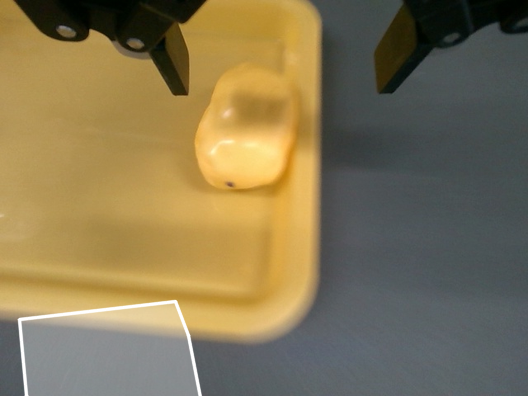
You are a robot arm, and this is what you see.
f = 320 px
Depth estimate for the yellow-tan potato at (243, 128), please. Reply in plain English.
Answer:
It's roughly 19 cm from the lens.
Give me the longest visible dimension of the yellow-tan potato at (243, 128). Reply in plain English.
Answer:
I'd say 9 cm.
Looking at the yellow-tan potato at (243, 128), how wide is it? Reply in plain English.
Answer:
Somewhere near 6 cm.
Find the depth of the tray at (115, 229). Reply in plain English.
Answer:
Estimated at 22 cm.
